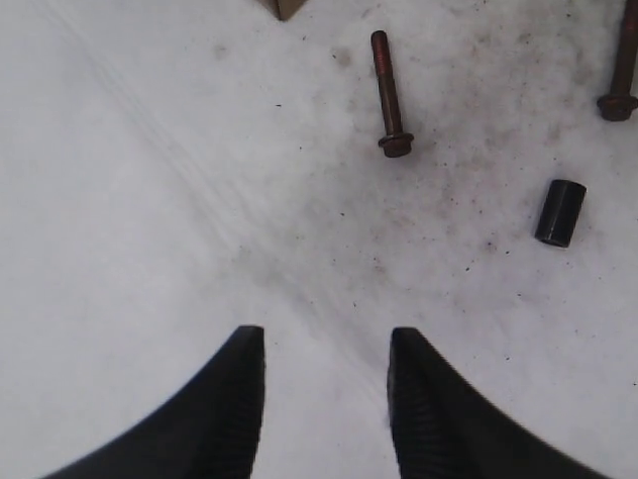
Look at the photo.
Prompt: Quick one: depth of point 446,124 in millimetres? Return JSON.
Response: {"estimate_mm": 289}

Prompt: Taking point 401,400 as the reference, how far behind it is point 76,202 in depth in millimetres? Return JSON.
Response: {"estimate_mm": 203}

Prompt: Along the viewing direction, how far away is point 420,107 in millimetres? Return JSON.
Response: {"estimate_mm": 290}

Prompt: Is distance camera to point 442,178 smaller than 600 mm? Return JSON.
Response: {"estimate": true}

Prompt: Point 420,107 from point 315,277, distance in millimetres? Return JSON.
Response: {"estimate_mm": 117}

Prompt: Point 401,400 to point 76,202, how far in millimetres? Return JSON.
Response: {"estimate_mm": 268}

